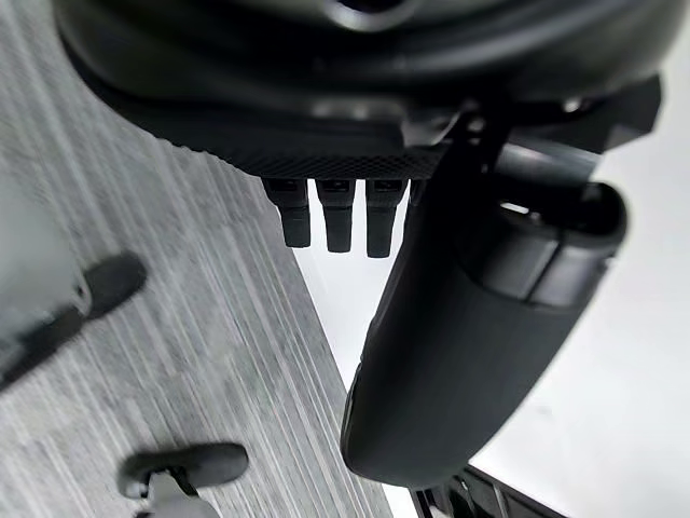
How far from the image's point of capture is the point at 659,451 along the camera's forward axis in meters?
0.208

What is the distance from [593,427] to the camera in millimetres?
243

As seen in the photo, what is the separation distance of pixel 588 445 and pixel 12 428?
2.277ft

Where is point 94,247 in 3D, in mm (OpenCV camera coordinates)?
(-408, -41, 493)

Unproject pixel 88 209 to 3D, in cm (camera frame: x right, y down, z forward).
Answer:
(-41.4, -9.8, 49.0)

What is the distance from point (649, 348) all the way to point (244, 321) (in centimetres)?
55.6

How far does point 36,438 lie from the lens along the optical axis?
1.467 ft

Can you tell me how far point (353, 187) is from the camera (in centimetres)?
13.1

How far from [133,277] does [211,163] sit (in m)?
0.232

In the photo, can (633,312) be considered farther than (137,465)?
No

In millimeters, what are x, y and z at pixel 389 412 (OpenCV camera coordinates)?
(6, 26, 61)

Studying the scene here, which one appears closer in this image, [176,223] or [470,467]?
[470,467]

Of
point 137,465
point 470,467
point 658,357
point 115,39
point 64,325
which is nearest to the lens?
point 115,39

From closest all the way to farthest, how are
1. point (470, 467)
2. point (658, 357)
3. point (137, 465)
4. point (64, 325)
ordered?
1. point (658, 357)
2. point (64, 325)
3. point (470, 467)
4. point (137, 465)

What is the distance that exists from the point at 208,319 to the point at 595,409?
54.7 centimetres

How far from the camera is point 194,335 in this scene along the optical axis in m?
0.552

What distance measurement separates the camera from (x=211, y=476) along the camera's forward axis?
54.5cm

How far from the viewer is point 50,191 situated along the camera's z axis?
1.520 ft

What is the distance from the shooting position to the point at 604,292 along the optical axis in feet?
0.658

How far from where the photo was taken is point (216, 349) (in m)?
0.567

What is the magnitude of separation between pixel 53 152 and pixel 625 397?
72.0 centimetres

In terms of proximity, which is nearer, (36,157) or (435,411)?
(435,411)

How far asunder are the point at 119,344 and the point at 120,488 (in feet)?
0.725
